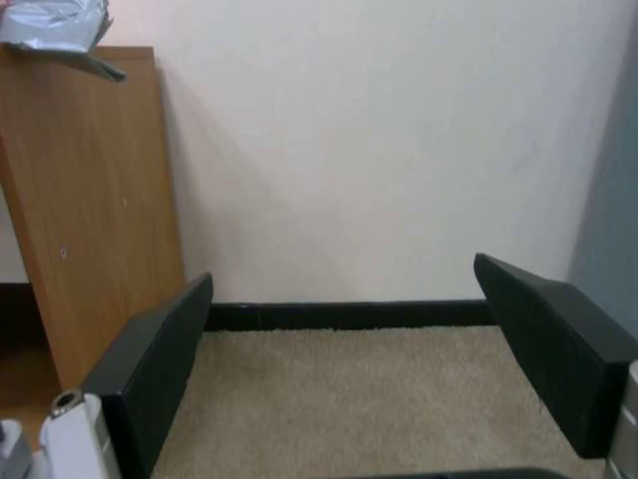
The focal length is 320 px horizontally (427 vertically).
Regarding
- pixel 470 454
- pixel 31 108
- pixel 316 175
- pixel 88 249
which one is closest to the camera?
pixel 31 108

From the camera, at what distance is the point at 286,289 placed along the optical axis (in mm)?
705

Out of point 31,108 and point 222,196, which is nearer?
point 31,108

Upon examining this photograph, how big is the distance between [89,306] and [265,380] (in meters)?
0.328

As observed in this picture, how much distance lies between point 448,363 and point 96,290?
0.623 metres

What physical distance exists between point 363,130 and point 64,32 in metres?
0.442

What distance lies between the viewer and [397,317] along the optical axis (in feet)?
2.391

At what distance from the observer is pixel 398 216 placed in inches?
25.88

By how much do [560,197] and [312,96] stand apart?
0.525 m

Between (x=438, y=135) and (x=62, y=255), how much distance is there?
0.587m

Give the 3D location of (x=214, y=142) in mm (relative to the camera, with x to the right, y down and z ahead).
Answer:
(-194, -137, 601)

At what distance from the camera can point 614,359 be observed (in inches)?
2.73

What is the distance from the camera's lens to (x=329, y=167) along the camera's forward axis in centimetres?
62.2

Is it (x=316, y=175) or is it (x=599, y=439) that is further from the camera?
(x=316, y=175)

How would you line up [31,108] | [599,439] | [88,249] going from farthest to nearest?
1. [88,249]
2. [31,108]
3. [599,439]

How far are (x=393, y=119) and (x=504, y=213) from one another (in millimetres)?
283

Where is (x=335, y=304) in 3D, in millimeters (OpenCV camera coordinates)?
(37, 105, 718)

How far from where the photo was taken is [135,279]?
1.606ft

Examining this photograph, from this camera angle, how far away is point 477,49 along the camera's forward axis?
0.562 meters

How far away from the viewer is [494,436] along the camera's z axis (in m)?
0.541

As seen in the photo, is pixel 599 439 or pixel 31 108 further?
pixel 31 108

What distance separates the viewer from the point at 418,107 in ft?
1.939

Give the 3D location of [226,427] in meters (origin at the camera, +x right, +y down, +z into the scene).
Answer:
(-0.159, 0.238, 0.549)
